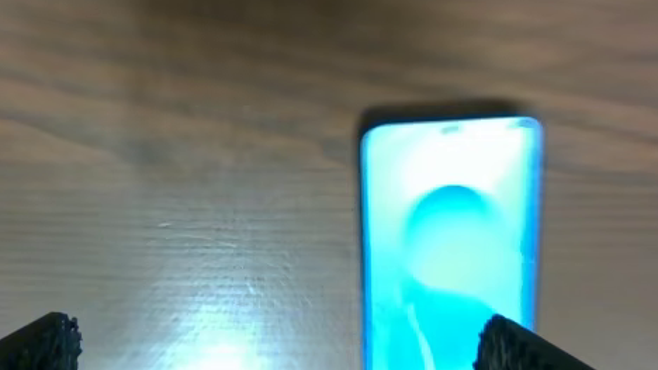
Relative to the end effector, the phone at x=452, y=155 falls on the right.
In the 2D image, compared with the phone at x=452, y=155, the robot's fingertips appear lower.
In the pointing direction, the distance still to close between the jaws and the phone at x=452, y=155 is 9.9 centimeters.
